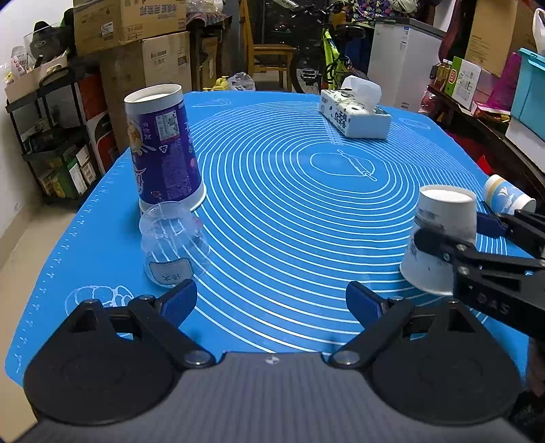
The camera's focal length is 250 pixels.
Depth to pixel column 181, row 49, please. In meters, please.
0.89 meters.
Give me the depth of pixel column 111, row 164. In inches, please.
39 inches.
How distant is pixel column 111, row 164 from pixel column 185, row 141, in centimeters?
104 centimeters.
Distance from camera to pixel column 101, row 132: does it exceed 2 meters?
No.
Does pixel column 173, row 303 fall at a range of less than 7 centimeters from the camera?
No.
